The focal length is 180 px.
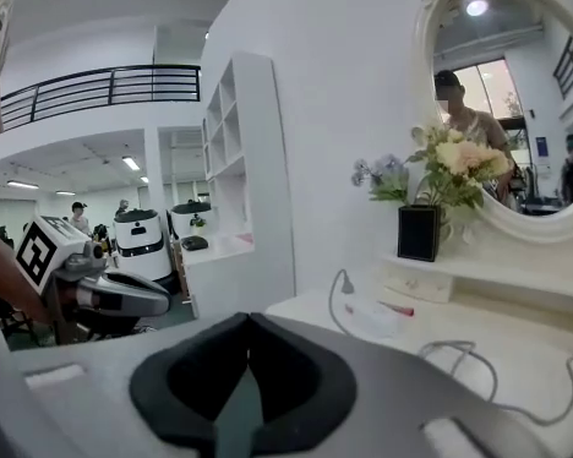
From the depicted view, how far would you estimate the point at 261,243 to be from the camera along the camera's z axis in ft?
3.353

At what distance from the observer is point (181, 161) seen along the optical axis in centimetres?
354.4

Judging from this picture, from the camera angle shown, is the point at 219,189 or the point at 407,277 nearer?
the point at 407,277

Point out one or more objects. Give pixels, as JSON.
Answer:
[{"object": "oval mirror", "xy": [519, 105]}]

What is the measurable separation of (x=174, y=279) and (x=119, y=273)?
2250 mm

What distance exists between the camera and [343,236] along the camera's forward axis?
0.814 meters

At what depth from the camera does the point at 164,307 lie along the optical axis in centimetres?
18.0

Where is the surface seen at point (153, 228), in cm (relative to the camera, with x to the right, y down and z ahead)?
(-157.8, 0.5, 185.2)

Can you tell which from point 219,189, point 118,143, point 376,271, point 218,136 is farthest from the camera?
point 118,143

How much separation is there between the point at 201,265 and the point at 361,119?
3.109ft

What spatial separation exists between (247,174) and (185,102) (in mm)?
2838

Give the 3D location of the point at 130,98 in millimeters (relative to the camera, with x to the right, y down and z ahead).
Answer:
(-2549, -2255, 2007)

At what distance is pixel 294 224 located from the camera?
43.51 inches

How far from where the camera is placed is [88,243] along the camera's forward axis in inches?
5.95

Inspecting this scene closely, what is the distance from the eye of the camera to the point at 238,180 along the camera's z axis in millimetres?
1640

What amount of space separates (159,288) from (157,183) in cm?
295.3

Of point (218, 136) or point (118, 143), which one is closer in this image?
point (218, 136)

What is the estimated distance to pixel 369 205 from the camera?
2.250 ft
